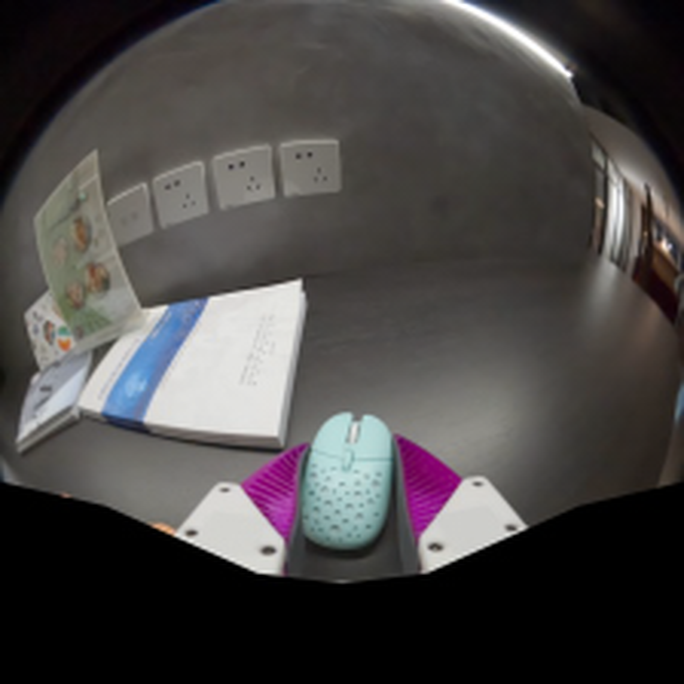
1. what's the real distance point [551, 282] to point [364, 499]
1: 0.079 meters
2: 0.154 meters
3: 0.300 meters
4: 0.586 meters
4
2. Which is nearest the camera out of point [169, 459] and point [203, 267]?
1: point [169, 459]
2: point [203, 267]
1
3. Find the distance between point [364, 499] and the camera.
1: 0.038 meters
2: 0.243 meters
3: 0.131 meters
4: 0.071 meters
3
